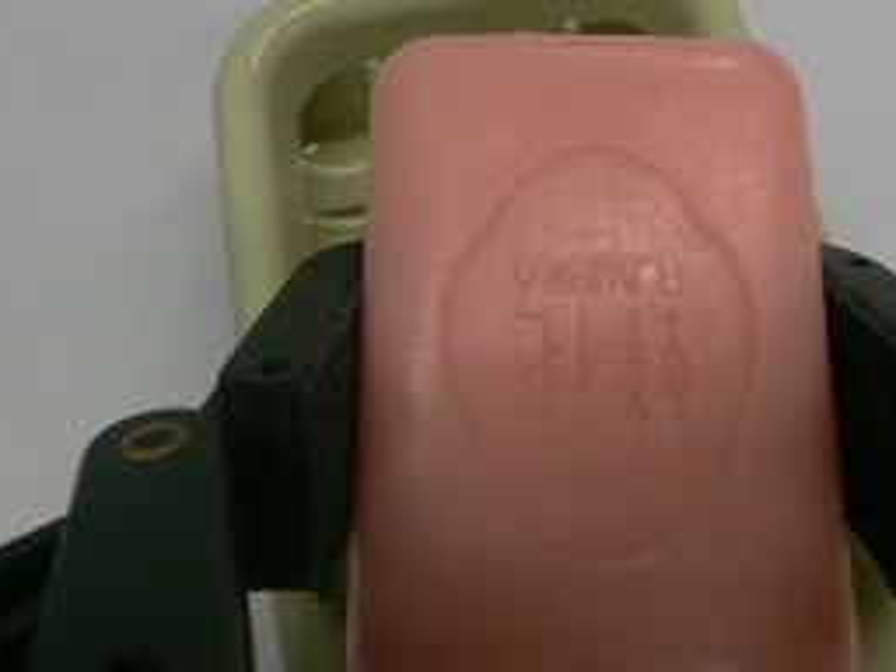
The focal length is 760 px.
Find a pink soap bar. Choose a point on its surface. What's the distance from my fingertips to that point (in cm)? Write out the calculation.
Where the fingertips would meet: pixel (565, 302), depth ≈ 11.4 cm
Pink soap bar: pixel (600, 526), depth ≈ 7.5 cm
Forward = object depth − fingertip depth = 7.5 − 11.4 = -3.9 cm
Right of the fingertips ≈ 0.0 cm
Down from the fingertips ≈ 2.0 cm
Total distance = √(forward² + right² + down²) = √((-3.9)² + 0.0² + 2.0²) = 4.4 cm
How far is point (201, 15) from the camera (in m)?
0.159
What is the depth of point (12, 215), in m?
0.145
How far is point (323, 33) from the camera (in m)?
0.124
